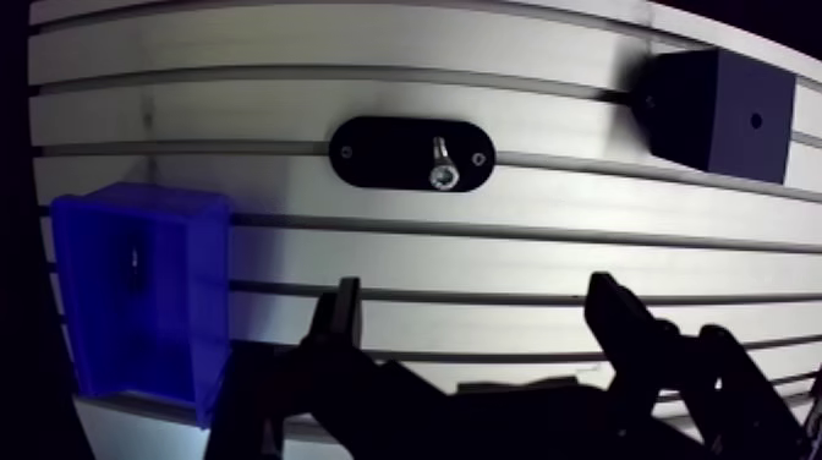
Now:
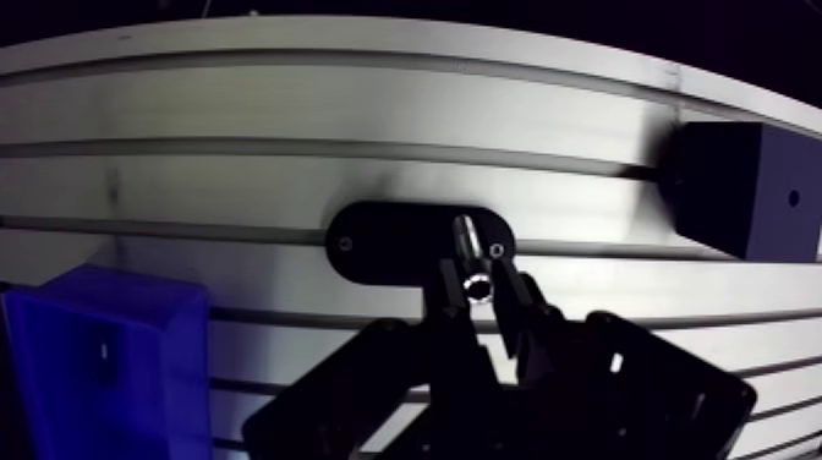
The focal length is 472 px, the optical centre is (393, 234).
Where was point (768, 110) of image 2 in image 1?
[740, 47]
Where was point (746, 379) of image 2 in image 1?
[728, 306]
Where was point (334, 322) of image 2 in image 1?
[340, 224]
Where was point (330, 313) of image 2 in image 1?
[336, 217]
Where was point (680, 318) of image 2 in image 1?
[659, 236]
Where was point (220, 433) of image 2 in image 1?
[237, 333]
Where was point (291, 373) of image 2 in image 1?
[302, 273]
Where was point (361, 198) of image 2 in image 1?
[360, 114]
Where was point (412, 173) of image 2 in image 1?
[406, 92]
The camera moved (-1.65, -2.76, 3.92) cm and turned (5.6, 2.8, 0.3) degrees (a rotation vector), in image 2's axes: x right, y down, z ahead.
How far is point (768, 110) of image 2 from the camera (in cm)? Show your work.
Same point in image 1: (740, 47)
Lens distortion: too large to triangulate
Depth ≈ 25.2 cm
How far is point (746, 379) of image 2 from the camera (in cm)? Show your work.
Same point in image 1: (728, 306)
Lens distortion: too large to triangulate
Depth ≈ 29.9 cm
